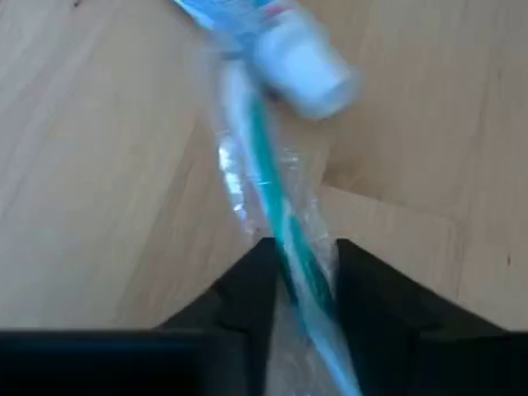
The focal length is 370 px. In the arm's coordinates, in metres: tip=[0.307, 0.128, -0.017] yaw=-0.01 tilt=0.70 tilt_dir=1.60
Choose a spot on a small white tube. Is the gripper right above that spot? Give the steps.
Small white tube: pixel (302, 69)
Going straight down, the gripper lands at: (308, 256)
Offset right in the image ≈ -0.001 m
Offset up in the image ≈ 0.058 m
Image right, in the arm's axes = (cos(yaw), sin(yaw)) = (cos(-0.01), sin(-0.01)) = (1.000, -0.010)
Image up, in the arm's axes = (-sin(yaw), cos(yaw)) = (0.010, 1.000)
Move = offset right · image right + offset up · image up = -0.001 · (1.000, -0.010) + 0.058 · (0.010, 1.000) = (0.000, 0.058) m
Target = tip + move = (0.307, 0.128) + (0.000, 0.058) = (0.307, 0.186) m
Distance to move = √(0.000² + 0.058²) = 0.058 m
Lined up (within 0.02 m)? 0.058 ≥ 0.02, so no
